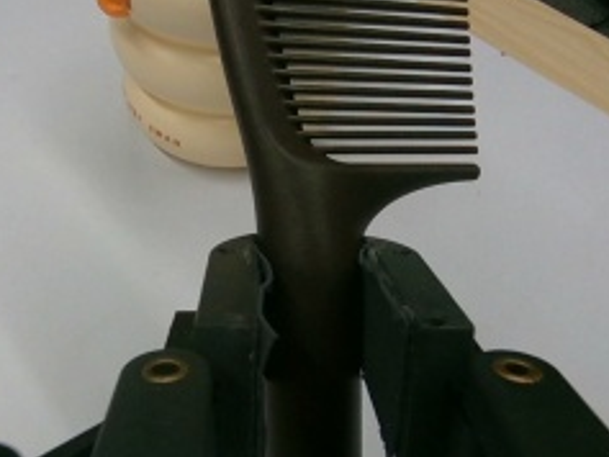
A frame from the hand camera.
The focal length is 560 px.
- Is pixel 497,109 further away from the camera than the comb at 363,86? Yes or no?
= yes
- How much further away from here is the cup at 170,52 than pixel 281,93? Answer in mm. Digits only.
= 117
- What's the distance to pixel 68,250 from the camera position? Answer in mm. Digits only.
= 230
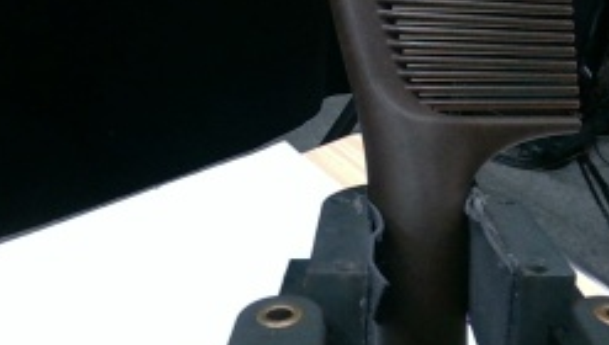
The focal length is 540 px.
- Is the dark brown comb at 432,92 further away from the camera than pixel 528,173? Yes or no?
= no
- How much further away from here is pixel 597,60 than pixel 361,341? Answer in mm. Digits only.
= 1478
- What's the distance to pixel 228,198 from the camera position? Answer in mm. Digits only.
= 439
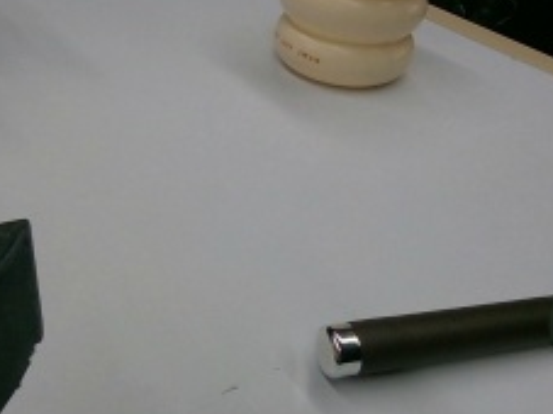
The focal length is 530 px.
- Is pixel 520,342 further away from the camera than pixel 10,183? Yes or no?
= no
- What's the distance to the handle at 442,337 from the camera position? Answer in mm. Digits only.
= 194
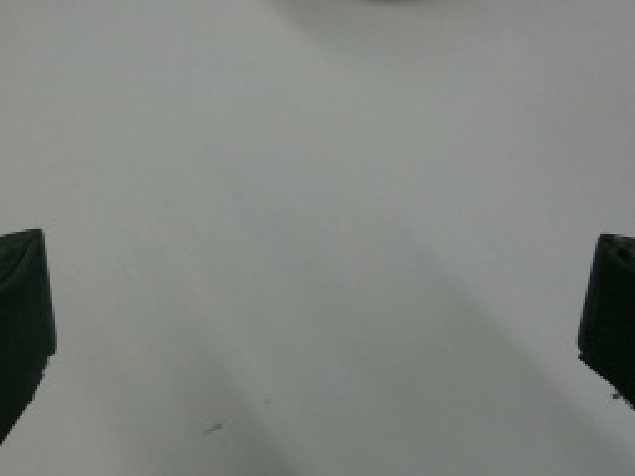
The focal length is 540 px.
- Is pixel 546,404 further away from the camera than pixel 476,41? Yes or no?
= no
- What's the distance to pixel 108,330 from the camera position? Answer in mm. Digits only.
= 184
